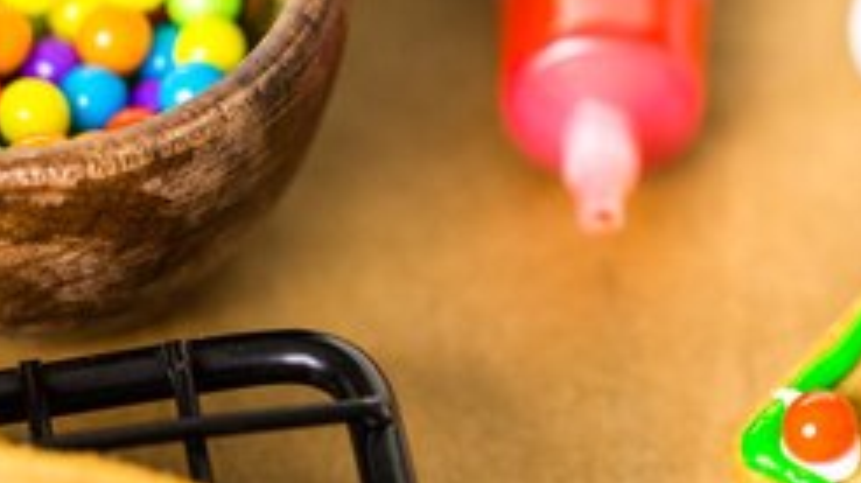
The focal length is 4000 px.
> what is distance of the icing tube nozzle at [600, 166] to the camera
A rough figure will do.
That's 40 centimeters.
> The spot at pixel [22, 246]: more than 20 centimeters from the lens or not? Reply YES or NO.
YES.
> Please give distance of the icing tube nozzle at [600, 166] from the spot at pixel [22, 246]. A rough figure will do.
The distance is about 7 centimeters.
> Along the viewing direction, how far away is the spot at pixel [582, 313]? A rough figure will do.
About 41 centimeters.
